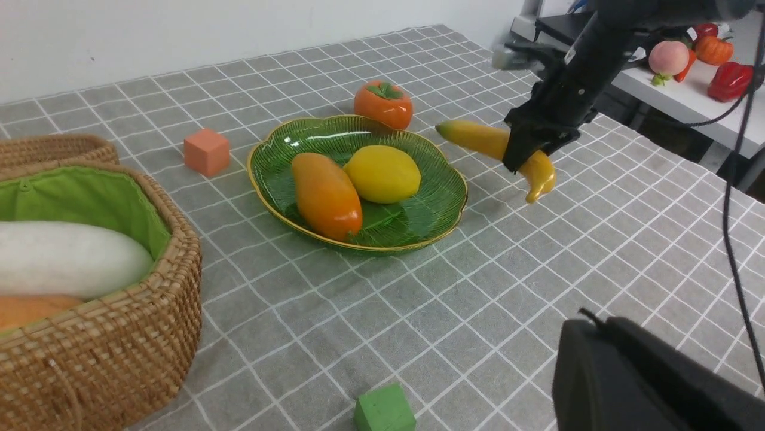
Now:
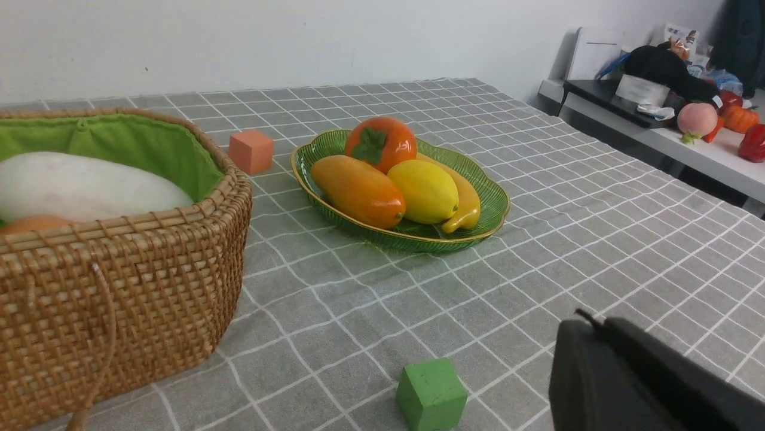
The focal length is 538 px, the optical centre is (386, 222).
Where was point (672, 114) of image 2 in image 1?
[643, 54]
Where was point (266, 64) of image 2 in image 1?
[220, 39]
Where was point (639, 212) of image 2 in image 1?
[599, 180]
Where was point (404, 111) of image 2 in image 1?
[368, 77]
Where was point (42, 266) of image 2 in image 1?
[0, 372]
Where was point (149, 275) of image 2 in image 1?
[106, 354]
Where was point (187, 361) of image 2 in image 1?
[155, 405]
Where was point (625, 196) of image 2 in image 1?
[586, 162]
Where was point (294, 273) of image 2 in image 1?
[256, 292]
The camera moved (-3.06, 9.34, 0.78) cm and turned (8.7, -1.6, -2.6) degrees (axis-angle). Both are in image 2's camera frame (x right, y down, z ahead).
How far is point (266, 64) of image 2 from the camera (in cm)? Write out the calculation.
Same point in image 1: (220, 39)
Lens distortion: small
With the camera's turn undone = (220, 39) rotated by (-8.7, 1.6, 2.6) degrees = (249, 121)
Shift in y = 121 − 64 = 57 px
Pixels from centre = 121 − 222 = -101 px
Depth = (focal length × move down − pixels from centre × move ahead) / shift = (538 × 9.34 − (-101) × 0.78) / 57 = (5024.92 − (-78.78)) / 57 = 5103.7 / 57 = 89.5 cm
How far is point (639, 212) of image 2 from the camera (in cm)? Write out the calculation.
Same point in image 1: (599, 180)
Lens distortion: small
With the camera's turn undone = (599, 180) rotated by (-8.7, 1.6, 2.6) degrees = (617, 272)
Shift in y = 272 − 212 = 60 px
Pixels from centre = 272 − 222 = 50 px
Depth = (focal length × move down − pixels from centre × move ahead) / shift = (538 × 9.34 − 50 × 0.78) / 60 = (5024.92 − 39) / 60 = 4985.92 / 60 = 83.1 cm
